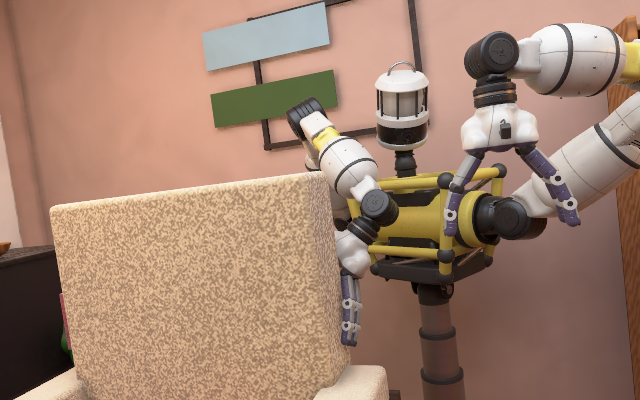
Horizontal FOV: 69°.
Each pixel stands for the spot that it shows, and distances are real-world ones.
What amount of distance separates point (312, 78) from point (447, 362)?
128.1 cm

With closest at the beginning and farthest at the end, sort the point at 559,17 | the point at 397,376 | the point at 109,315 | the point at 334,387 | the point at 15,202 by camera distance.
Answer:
the point at 334,387, the point at 109,315, the point at 559,17, the point at 397,376, the point at 15,202

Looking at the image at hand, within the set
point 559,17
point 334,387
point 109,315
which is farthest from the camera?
point 559,17

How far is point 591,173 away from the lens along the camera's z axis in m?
1.155

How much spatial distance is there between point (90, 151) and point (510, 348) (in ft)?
7.526

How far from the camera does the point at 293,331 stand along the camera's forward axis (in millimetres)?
1098

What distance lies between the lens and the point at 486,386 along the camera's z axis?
1.992m

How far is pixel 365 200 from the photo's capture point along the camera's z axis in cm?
126.5

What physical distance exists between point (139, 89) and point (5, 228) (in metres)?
1.002

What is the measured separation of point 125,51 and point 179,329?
5.731 ft

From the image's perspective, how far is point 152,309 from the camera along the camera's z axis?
4.012 feet

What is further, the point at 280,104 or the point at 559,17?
the point at 280,104

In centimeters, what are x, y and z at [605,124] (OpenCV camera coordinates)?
(70.0, -18.5, 115.0)

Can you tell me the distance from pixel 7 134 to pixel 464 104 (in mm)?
2370

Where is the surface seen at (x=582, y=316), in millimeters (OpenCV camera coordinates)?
(1033, 458, 1847)

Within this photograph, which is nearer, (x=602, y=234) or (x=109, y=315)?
(x=109, y=315)

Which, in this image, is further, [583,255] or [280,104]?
[280,104]

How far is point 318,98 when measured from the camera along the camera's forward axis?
81.79 inches

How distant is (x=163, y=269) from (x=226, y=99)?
3.987ft

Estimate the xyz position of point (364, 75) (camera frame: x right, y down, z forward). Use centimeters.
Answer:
(19.2, -53.8, 202.6)

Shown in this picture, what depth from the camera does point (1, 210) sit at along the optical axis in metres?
2.418

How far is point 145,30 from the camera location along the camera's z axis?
7.727ft

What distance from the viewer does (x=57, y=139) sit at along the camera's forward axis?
2.608 m
